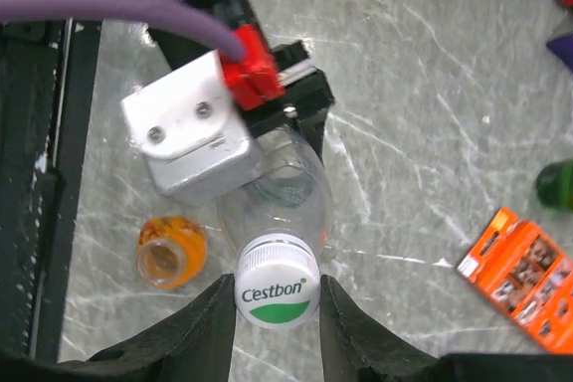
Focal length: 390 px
- If the white cap located at (278,278) were shoved sideways into the bottle located at (171,243), which side of the white cap located at (278,278) would take the hit, right or left, as the camera sees it?
- Left
- If the white cap located at (278,278) were turned to face toward the bottle located at (171,243), which way would it face in the image, left or right?
- Left
